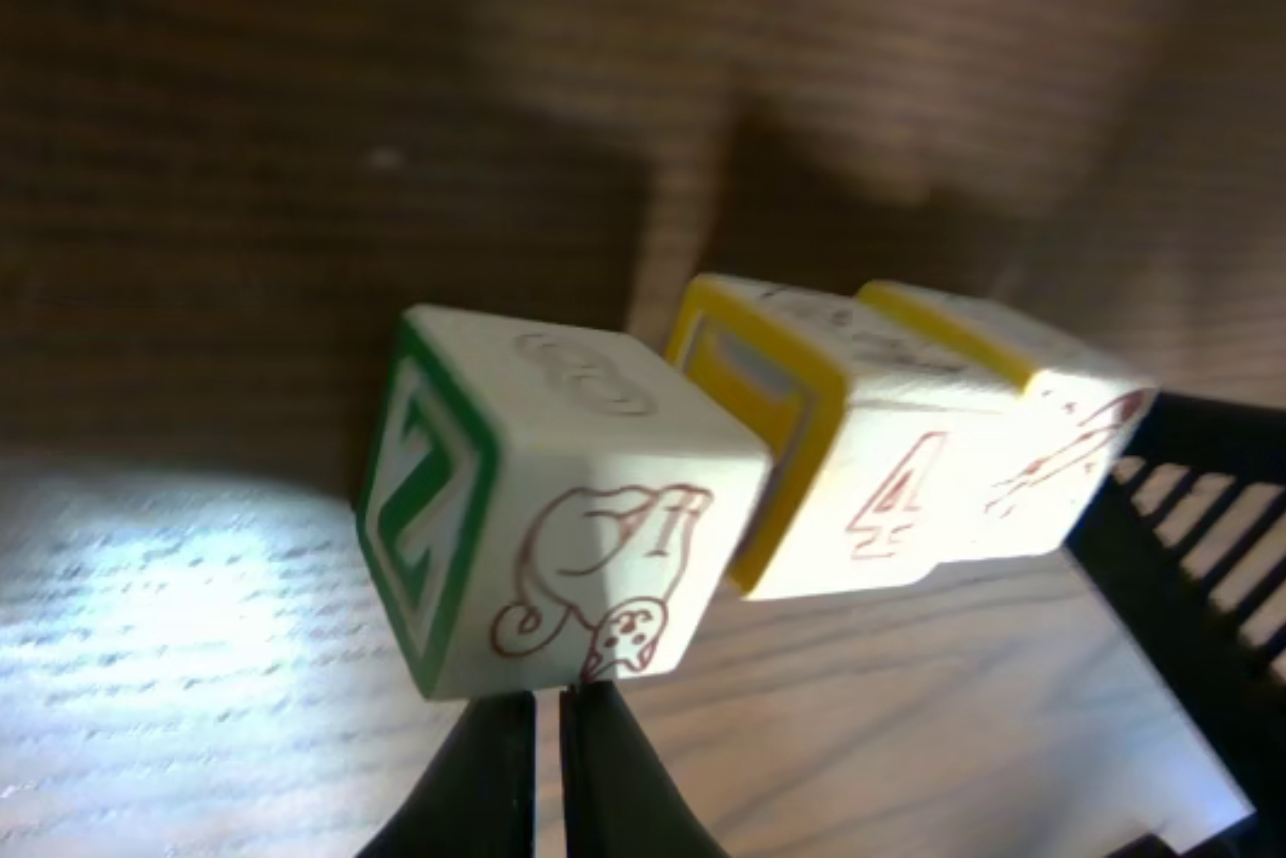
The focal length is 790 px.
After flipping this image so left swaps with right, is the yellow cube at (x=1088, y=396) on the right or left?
left
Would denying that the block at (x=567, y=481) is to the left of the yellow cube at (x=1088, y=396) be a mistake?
yes
